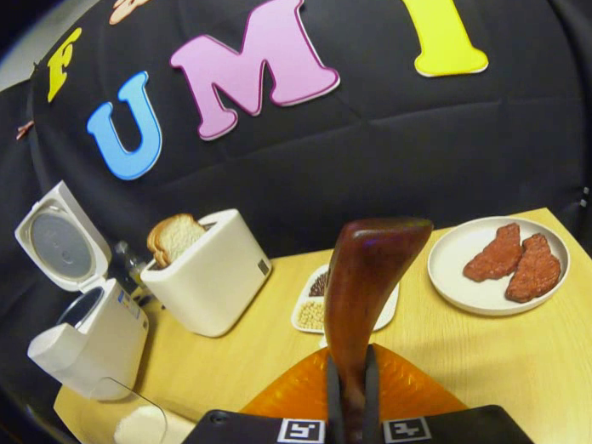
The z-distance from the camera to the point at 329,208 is 60.1cm.
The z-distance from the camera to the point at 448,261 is 33.2cm.
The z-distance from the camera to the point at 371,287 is 8.9cm.
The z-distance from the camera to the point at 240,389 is 28.9cm.
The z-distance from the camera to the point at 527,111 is 35.7cm.
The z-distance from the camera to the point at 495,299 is 23.4cm.
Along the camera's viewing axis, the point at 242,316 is 44.8cm out.
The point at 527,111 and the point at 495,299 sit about 45.6cm from each other.
